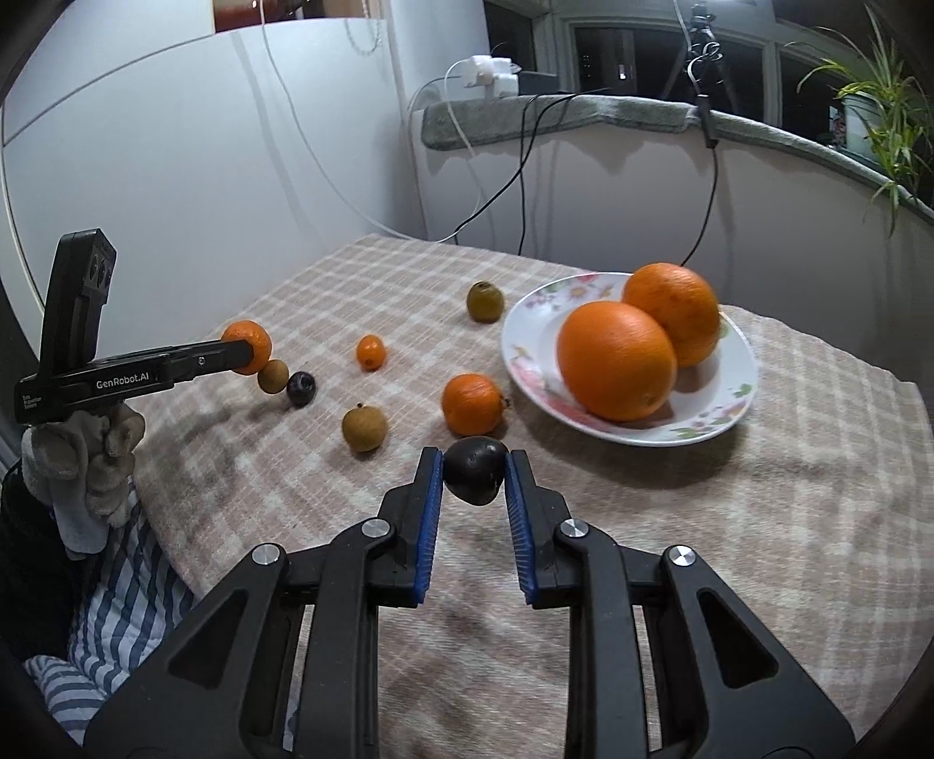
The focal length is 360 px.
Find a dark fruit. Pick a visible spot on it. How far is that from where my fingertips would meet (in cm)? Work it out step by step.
Where the fingertips would meet: pixel (472, 467), depth ≈ 12.9 cm
Dark fruit: pixel (474, 462), depth ≈ 11.7 cm
Forward = object depth - fingertip depth = 11.7 - 12.9 = -1.2 cm
Right of the fingertips ≈ 0.1 cm
Down from the fingertips ≈ -0.5 cm
Total distance = sqrt(forward^2 + right^2 + down^2) = sqrt((-1.2)^2 + 0.1^2 + (-0.5)^2) = 1.3 cm
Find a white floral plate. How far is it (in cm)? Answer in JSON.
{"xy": [711, 396], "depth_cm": 18.8}
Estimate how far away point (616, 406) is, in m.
0.172
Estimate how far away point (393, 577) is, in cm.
6.8
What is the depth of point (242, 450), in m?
0.219
